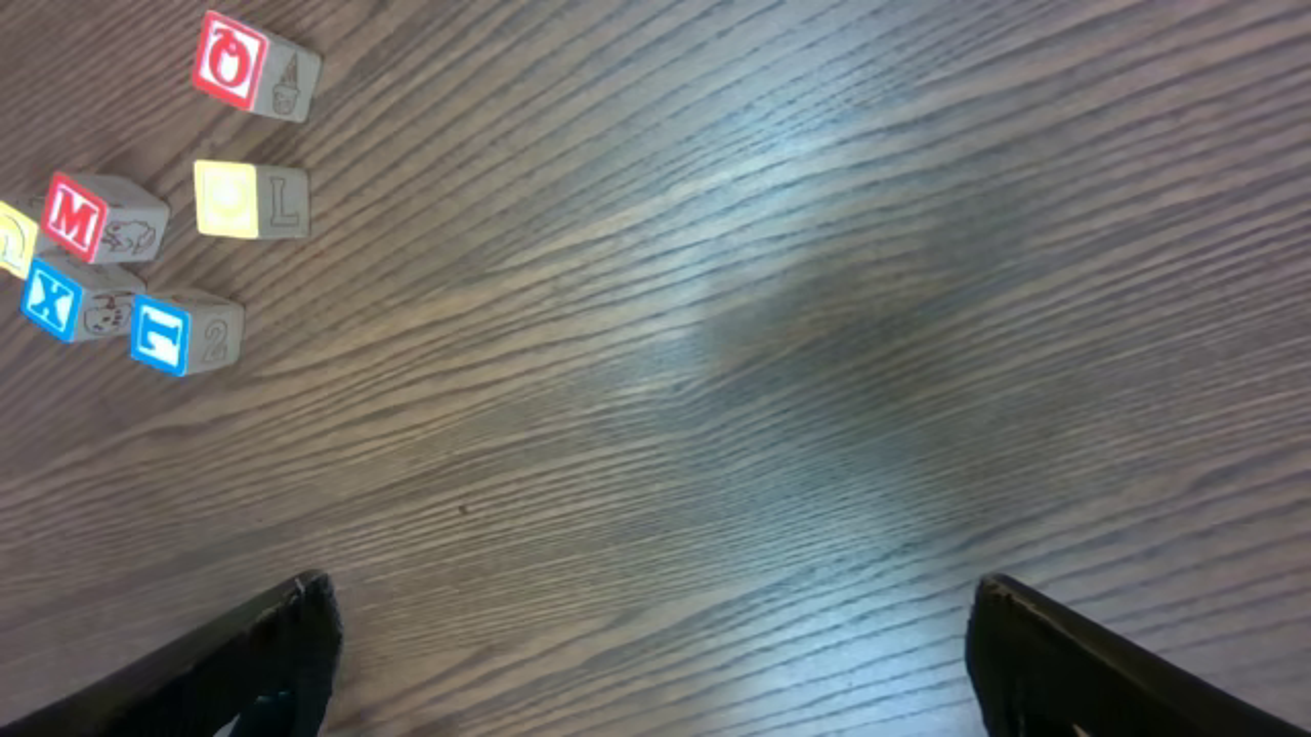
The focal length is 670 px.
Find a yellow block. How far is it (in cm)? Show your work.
Position in the image: (226, 181)
Opposite edges: (227, 162), (227, 236)
Span in pixels = 236 - 162 = 74 px
Actual span ≈ 2.9 cm
Distance from the camera = focal length · actual span / span in pixels = 670 · 2.9 / 74 = 26.3 cm
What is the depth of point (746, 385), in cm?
26.6
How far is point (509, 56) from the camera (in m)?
0.26
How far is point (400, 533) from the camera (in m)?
0.32
